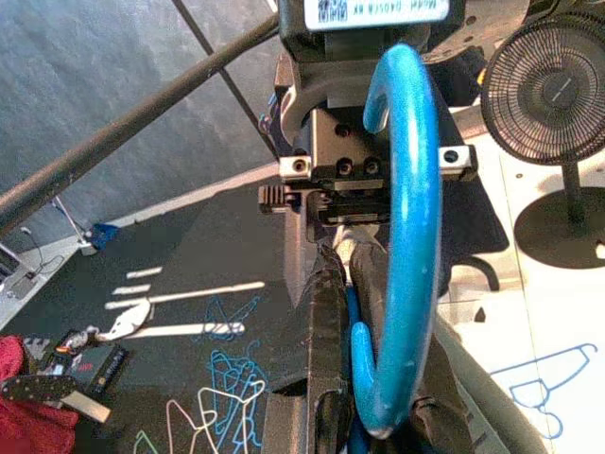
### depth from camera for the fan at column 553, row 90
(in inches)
38.2 inches

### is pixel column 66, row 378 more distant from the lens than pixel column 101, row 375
no

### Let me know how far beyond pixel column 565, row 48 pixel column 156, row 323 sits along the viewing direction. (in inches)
28.4 inches

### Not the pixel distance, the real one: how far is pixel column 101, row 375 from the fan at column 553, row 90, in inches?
68.9 inches

